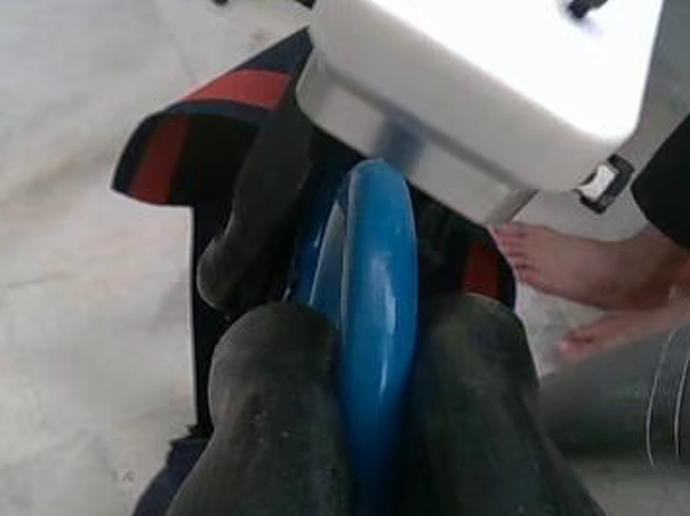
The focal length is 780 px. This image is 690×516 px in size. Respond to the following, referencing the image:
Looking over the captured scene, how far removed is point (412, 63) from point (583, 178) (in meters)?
0.03

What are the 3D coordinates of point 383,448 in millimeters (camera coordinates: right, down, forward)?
(4, 19, 79)

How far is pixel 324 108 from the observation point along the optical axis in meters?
0.11

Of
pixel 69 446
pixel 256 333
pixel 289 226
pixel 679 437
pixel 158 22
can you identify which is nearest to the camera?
pixel 256 333

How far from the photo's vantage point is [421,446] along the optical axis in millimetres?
73

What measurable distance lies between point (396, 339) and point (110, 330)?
2.582ft

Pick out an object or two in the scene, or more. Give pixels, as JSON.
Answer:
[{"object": "blue hanger", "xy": [373, 302]}]

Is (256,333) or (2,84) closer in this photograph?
(256,333)

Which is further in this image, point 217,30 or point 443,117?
point 217,30

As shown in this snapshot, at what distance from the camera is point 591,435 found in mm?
336

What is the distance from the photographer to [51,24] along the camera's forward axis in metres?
1.01

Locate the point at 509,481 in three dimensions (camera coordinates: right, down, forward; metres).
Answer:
(0.014, 0.019, 0.064)

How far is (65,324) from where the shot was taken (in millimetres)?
814

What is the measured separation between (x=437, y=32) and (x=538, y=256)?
38.10 inches

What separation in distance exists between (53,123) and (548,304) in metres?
0.67

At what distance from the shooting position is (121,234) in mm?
888

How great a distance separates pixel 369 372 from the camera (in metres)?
0.08

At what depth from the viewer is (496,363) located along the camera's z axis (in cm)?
8.1
